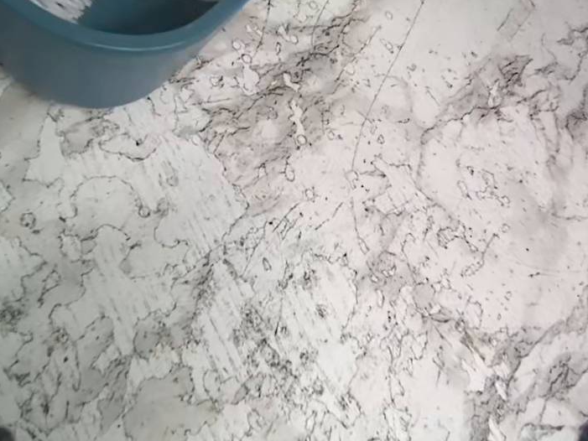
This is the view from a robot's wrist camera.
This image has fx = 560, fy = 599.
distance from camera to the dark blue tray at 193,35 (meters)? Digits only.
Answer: 0.18
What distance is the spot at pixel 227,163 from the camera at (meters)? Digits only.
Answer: 0.25
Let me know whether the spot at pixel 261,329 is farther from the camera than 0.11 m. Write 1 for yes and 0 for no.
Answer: 1
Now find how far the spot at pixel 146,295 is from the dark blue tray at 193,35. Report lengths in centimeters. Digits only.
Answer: 9
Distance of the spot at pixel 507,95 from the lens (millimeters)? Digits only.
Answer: 349
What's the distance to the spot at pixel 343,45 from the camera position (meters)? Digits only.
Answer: 0.30
